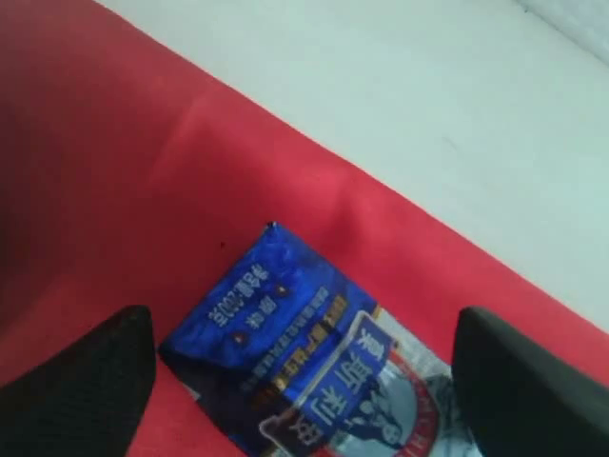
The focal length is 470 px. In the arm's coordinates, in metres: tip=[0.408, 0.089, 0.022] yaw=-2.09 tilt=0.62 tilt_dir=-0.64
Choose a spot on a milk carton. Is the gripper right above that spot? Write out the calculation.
Milk carton: at (304, 352)
Spot straight below the gripper: (308, 341)
Gap right in the picture ~ -0.001 m
Gap up in the picture ~ -0.003 m
Picture right, in the arm's axes = (cos(yaw), sin(yaw)) = (cos(-2.09), sin(-2.09)) = (-0.496, -0.868)
Picture up, in the arm's axes = (-sin(yaw), cos(yaw)) = (0.868, -0.496)
Move = gap right * picture right + gap up * picture up = -0.001 * (-0.496, -0.868) + (-0.003) * (0.868, -0.496) = (-0.002, 0.002) m
Goal = tip + move = (0.408, 0.089) + (-0.002, 0.002) = (0.406, 0.091) m
Distance to move = sqrt((-0.002)**2 + 0.002**2) = 0.003 m
Lined up (within 0.02 m)? 0.003 < 0.02, so yes
